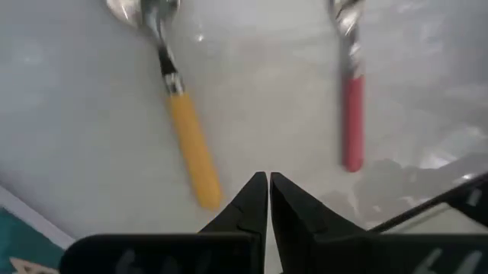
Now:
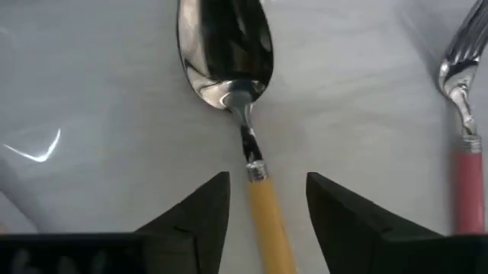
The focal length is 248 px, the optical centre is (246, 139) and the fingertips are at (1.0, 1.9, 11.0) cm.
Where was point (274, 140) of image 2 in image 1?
[189, 61]
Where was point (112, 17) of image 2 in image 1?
out of view
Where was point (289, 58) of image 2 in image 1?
out of view
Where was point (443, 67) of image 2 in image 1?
[337, 0]
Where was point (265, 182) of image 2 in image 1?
[183, 96]
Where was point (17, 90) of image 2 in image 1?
out of view
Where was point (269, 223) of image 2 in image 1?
[188, 135]
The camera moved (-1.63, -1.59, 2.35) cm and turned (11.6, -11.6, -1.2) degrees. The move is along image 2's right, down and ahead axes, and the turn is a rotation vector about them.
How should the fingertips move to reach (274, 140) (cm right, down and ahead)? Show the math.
In image 1: (189, 61)
Lens distortion: small
Without the rotation = (189, 61) rotated by (-11.6, 11.6, 1.2) degrees = (243, 114)
Shift in x = 243 − 274 = -31 px
Pixels from centre = 243 − 246 = -3 px
Depth = (focal length × move right − pixels from centre × move ahead) ÷ shift = (248 × (-1.63) − (-3) × 2.35) ÷ (-31) = (-404.24 − (-7.05)) ÷ (-31) = -397.19 ÷ (-31) = 12.8 cm
Right of the camera = (x − centre x) × depth ÷ focal length = (274 − 246) × 12.8 ÷ 248 = 1.4 cm
Down from the camera = (y − centre y) × depth ÷ focal length = (140 − 139) × 12.8 ÷ 248 = 0.1 cm
Offset = (right, down, depth) − fingertips = (1.4, 0.1, 12.8) − (1.0, 1.9, 11.0) = (0.4, -1.8, 1.8) cm
Would the fingertips close on that exact spot? no
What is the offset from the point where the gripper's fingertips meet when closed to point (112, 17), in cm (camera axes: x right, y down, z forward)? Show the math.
In image 1: out of view, so can't triangulate
Estimated depth ≈ 10.2 cm
Right of the camera = (x − centre x) × depth ÷ focal length = (112 − 246) × 10.2 ÷ 248 = -5.5 cm
Down from the camera = (y − centre y) × depth ÷ focal length = (17 − 139) × 10.2 ÷ 248 = -5.0 cm
Offset = (right, down, depth) − fingertips = (-5.5, -5.0, 10.2) − (1.0, 1.9, 11.0) = (-6.5, -6.9, -0.8) cm
Would the fingertips close on that exact spot? no
